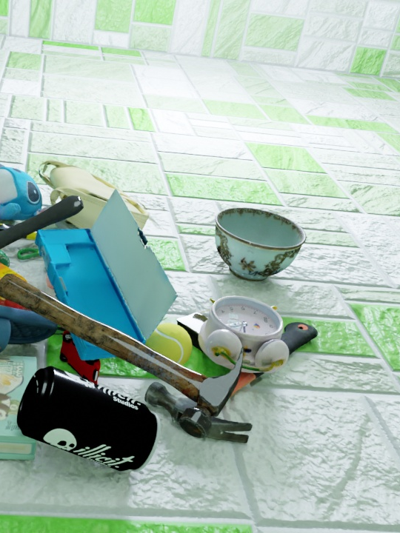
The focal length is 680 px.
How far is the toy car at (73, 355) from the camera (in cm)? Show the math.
Edge pixels: (64, 331), (96, 384)
True size ~ 8.4 cm
Apparent size = sqrt((96 - 64)**2 + (384 - 331)**2) = 62 px
Distance = focal length * true size / apparent size = 680 * 8.4 / 62 = 92.1 cm
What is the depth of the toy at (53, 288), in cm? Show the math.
Edge pixels: (46, 278), (149, 248)
True size ~ 17.1 cm
Apparent size = sqrt((149 - 46)**2 + (278 - 248)**2) = 107 px
Distance = focal length * true size / apparent size = 680 * 17.1 / 107 = 108.7 cm
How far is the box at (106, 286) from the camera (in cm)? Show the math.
Edge pixels: (45, 229), (112, 357)
True size ~ 20.1 cm
Apparent size = sqrt((112 - 45)**2 + (357 - 229)**2) = 144 px
Distance = focal length * true size / apparent size = 680 * 20.1 / 144 = 94.9 cm
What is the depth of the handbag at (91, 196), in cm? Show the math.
Edge pixels: (39, 174), (144, 227)
True size ~ 21.8 cm
Apparent size = sqrt((144 - 39)**2 + (227 - 174)**2) = 118 px
Distance = focal length * true size / apparent size = 680 * 21.8 / 118 = 125.6 cm
